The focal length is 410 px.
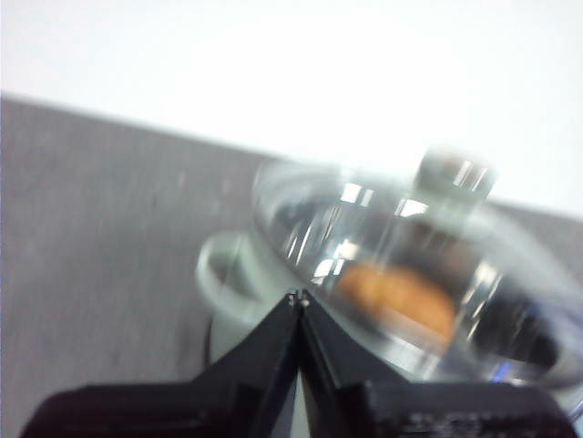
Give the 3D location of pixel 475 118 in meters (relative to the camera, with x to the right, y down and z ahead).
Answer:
(0.332, -0.189, 0.777)

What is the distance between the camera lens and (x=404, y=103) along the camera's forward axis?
757 millimetres

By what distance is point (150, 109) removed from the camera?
2.383 ft

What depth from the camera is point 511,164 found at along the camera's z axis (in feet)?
2.70

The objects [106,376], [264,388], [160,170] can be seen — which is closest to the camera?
[264,388]

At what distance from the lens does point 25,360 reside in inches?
11.29

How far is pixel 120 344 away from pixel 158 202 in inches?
9.60

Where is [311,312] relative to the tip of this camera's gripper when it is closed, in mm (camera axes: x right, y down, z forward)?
(4, -2, -20)

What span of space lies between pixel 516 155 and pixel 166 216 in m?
0.68

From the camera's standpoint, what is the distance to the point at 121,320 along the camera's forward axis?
13.45 inches

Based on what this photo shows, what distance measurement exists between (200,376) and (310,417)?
36 mm

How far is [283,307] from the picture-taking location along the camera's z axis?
11.6 centimetres

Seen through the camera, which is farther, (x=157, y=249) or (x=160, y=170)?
(x=160, y=170)

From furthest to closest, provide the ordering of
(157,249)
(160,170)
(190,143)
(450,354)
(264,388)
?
(190,143)
(160,170)
(157,249)
(450,354)
(264,388)

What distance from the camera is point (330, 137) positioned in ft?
2.55

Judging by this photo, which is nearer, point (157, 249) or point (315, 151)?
point (157, 249)

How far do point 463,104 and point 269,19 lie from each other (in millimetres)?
379

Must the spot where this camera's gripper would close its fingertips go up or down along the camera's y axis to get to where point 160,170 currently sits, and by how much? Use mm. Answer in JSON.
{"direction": "up", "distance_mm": 99}

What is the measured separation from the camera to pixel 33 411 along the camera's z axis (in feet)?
0.85

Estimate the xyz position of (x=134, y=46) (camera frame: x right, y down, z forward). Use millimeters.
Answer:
(-267, -282, 677)

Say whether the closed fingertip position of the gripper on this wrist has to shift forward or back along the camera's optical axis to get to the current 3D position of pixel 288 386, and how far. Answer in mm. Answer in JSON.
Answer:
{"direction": "back", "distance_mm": 27}

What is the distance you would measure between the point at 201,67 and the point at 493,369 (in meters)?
0.64

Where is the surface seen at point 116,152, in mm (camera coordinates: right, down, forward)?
(-269, -98, 613)

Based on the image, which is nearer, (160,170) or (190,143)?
(160,170)

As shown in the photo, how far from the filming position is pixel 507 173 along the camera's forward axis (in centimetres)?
83.3

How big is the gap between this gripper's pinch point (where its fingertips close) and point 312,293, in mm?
95

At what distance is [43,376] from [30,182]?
0.29 m
